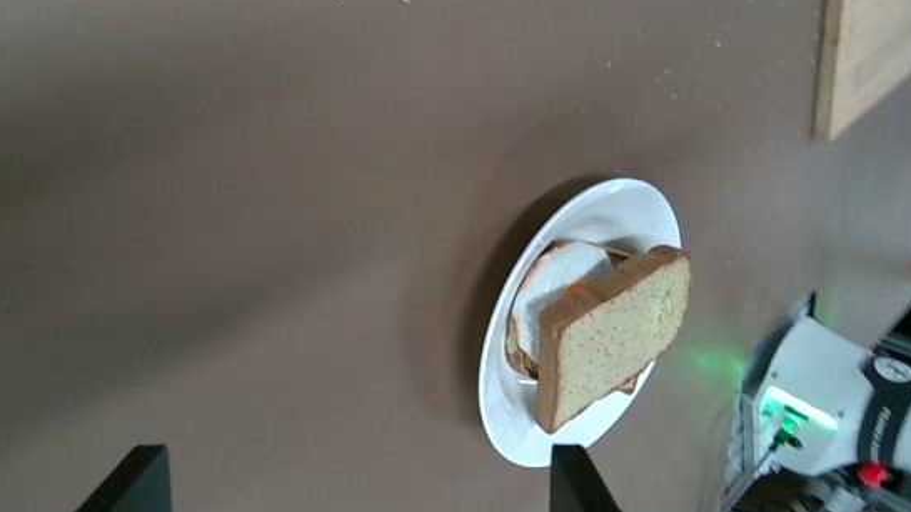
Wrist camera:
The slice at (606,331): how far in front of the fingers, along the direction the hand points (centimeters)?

26.4 centimeters

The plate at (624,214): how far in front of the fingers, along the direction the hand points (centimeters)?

31.4 centimeters

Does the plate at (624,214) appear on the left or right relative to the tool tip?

right

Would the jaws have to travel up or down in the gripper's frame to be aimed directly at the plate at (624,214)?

up

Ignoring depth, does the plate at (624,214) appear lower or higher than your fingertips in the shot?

higher

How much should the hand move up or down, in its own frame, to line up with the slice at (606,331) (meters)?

down by 0.039 meters

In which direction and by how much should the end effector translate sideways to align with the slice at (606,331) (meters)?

right by 0.146 meters

